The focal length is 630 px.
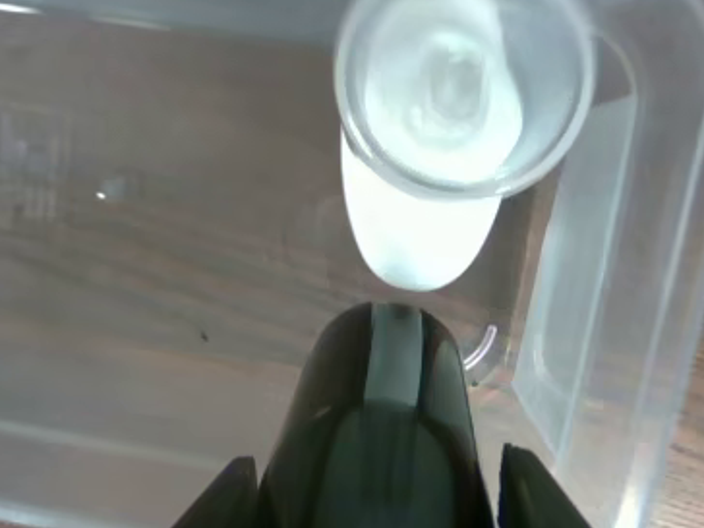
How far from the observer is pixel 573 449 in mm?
227

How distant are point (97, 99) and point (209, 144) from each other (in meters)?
0.04

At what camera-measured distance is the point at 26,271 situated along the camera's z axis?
234 millimetres

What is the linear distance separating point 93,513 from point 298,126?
0.557 feet

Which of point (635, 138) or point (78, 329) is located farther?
point (78, 329)

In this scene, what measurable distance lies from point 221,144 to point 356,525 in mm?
172

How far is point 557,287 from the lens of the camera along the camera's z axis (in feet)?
0.72

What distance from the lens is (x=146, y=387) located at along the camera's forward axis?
237mm

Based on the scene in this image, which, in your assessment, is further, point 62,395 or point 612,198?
point 62,395

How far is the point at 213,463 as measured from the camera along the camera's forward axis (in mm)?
238

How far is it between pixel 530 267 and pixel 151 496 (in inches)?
6.59

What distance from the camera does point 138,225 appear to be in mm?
229

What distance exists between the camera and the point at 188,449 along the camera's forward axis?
0.24m

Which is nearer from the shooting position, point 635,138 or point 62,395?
point 635,138

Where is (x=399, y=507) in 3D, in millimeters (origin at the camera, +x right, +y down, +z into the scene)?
(6, 30, 76)

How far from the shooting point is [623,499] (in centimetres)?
22.9

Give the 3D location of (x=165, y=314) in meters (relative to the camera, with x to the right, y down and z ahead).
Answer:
(-0.069, 0.019, 0.232)

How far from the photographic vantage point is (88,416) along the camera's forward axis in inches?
9.45

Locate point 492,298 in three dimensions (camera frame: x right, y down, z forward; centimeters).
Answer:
(5.0, 1.2, 22.3)

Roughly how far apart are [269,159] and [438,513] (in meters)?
0.16

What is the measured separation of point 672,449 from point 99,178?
229 mm
